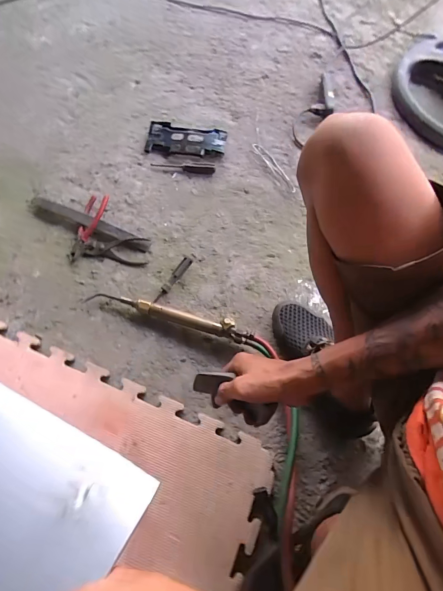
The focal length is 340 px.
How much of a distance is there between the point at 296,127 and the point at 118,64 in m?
0.576

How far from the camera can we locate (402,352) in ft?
1.179

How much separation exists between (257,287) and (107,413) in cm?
39.0

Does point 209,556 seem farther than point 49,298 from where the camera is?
No

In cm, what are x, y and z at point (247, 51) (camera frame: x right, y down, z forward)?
(8.3, -76.9, 105.8)

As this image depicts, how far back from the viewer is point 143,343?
0.685 m

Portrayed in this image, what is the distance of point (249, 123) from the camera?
3.084 ft

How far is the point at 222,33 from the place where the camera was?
107.8cm

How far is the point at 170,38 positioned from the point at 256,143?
532 mm

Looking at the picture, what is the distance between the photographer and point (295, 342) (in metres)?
0.636

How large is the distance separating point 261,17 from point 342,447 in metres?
1.327

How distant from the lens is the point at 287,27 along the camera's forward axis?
3.674 feet

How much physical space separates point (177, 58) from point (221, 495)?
3.879 ft

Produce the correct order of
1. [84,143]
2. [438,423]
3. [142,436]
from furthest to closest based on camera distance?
1. [84,143]
2. [142,436]
3. [438,423]

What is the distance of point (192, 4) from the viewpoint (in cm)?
114.4

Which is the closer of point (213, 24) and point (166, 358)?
point (166, 358)

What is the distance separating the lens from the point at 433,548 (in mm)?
292

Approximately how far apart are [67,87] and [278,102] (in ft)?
2.070

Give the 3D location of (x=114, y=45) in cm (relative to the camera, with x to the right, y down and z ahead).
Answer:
(-34.1, -79.1, 106.3)

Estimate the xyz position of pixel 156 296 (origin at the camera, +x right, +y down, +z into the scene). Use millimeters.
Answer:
(-142, 2, 731)

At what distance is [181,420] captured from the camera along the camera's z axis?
1.995ft

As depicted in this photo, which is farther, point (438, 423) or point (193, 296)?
point (193, 296)

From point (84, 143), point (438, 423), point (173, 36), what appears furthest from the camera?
point (173, 36)
